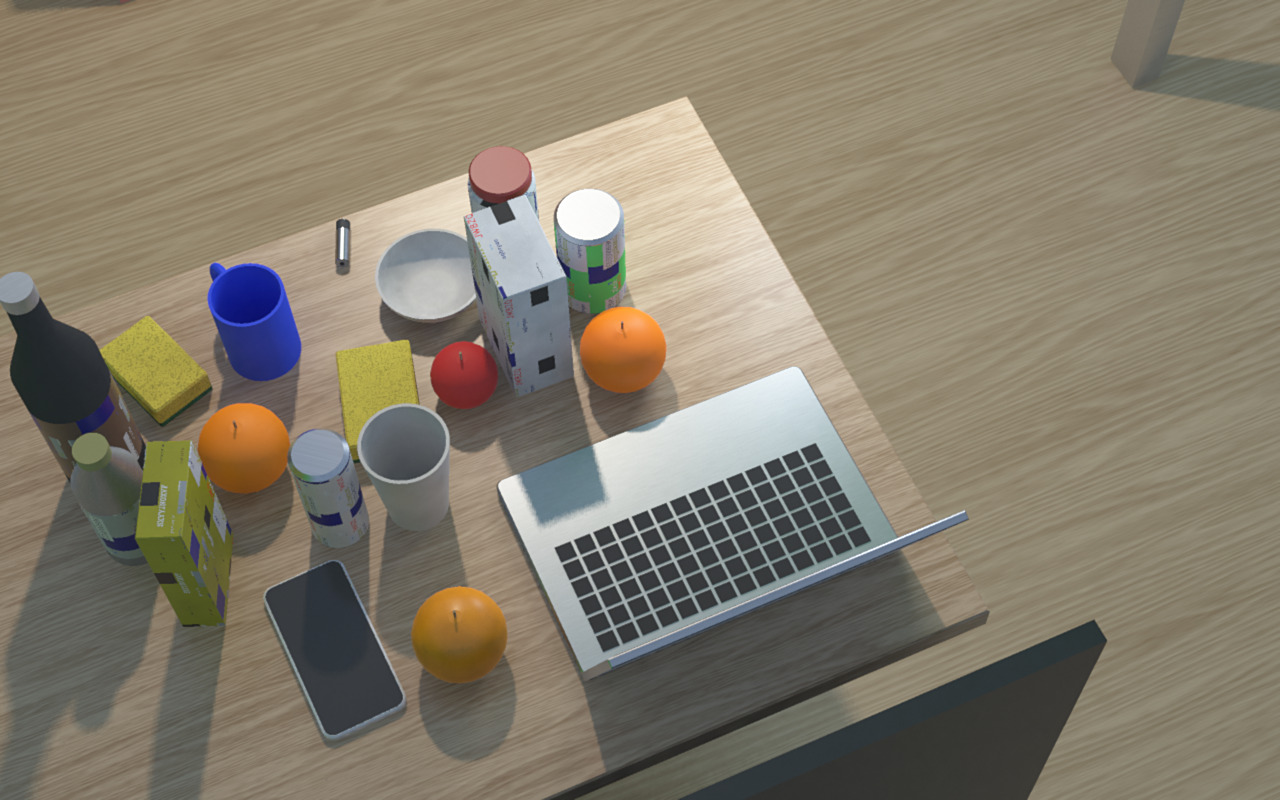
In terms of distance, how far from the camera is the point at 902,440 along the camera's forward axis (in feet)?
8.23

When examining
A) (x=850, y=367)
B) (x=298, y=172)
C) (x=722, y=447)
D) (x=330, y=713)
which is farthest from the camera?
(x=298, y=172)

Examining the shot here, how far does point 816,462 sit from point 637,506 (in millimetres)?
171

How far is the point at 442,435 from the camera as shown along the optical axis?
163.9 centimetres

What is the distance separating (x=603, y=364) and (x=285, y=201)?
1.15 metres

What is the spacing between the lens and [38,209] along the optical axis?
107.38 inches

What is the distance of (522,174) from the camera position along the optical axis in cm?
178.5

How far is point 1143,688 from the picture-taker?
7.622 feet

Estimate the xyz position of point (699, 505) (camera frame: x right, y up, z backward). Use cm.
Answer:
(5.4, -9.6, -169.6)

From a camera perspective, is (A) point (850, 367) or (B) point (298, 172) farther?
(B) point (298, 172)

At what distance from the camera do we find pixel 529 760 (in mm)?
1587

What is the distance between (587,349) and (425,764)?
408 millimetres

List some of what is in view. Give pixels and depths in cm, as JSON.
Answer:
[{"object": "mug", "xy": [248, 303], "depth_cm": 178.8}, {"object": "box", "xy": [520, 295], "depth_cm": 163.4}]

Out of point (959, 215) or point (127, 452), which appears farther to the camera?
point (959, 215)

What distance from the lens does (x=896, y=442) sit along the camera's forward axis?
250.9 centimetres

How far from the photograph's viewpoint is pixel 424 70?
2855 mm

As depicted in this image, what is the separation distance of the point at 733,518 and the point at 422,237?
43.0 centimetres

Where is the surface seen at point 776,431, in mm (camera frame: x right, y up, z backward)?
(127, -29, -1736)
